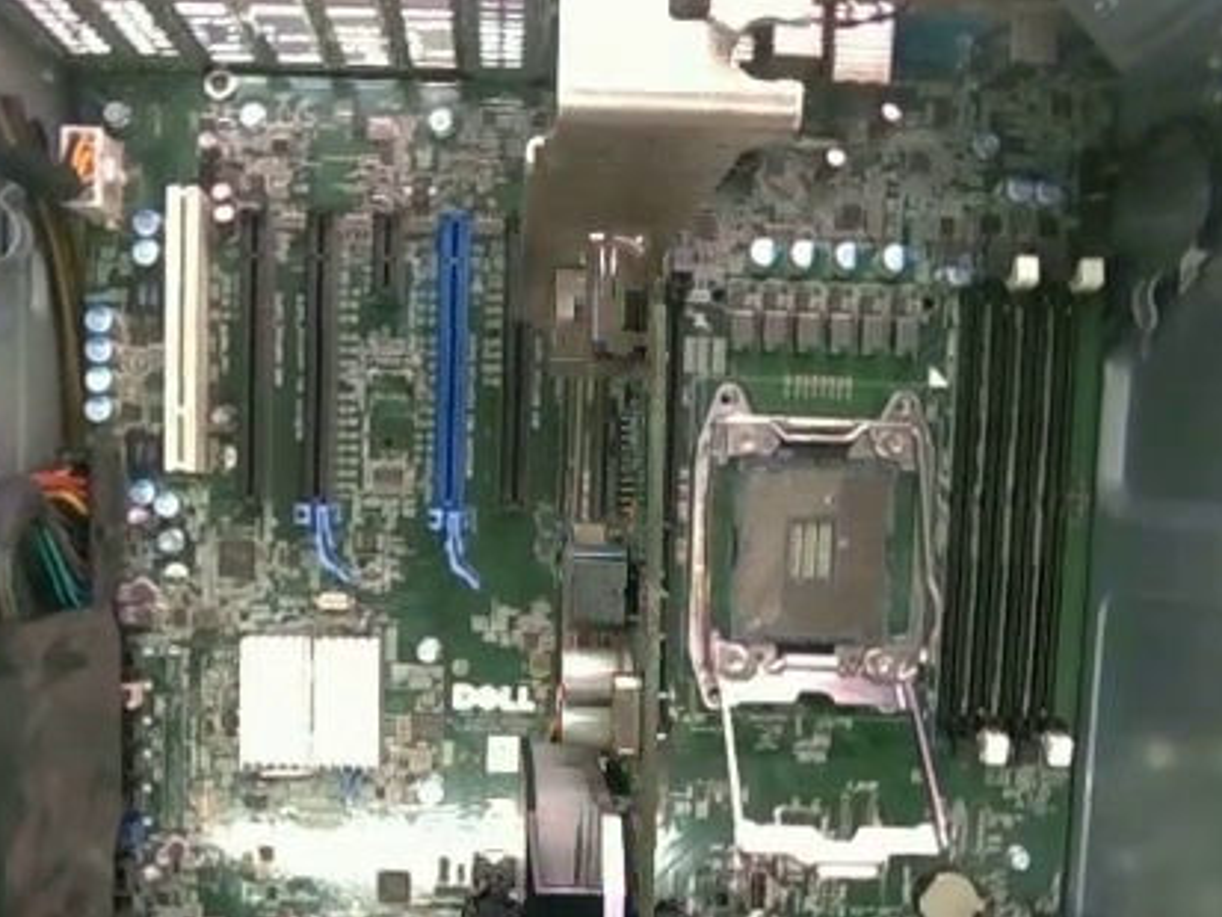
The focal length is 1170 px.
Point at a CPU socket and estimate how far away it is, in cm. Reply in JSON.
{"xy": [812, 507], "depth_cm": 37.0}
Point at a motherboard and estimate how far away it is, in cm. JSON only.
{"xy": [392, 504], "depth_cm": 36.9}
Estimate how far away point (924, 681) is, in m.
0.374
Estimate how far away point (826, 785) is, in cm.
38.0
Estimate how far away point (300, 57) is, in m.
0.348
